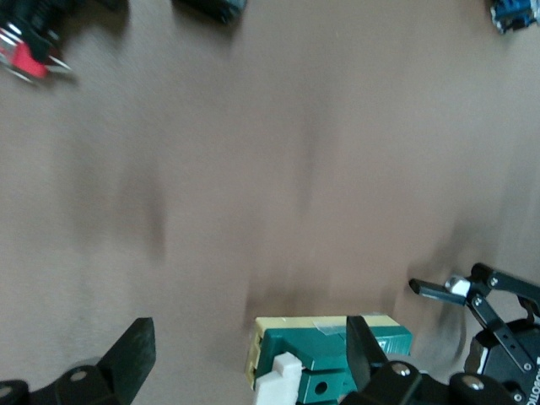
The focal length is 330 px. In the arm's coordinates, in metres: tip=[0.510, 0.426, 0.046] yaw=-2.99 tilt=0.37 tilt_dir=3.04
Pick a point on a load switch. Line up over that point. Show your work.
Load switch: pixel (325, 359)
Spot straight below the gripper: (226, 282)
Error right in the image: about 0.048 m
Error up in the image: about -0.039 m
Image right, in the arm's axes = (cos(yaw), sin(yaw)) = (cos(-2.99), sin(-2.99)) = (-0.989, -0.151)
Image up, in the arm's axes = (-sin(yaw), cos(yaw)) = (0.151, -0.989)
Move = error right * image right + error up * image up = 0.048 * (-0.989, -0.151) + (-0.039) * (0.151, -0.989) = (-0.053, 0.031) m
Goal = tip + move = (0.510, 0.426) + (-0.053, 0.031) = (0.457, 0.457) m
Length of the move = sqrt((-0.053)^2 + 0.031^2) = 0.061 m
Lined up already (within 0.02 m)? 0.061 >= 0.02, so no
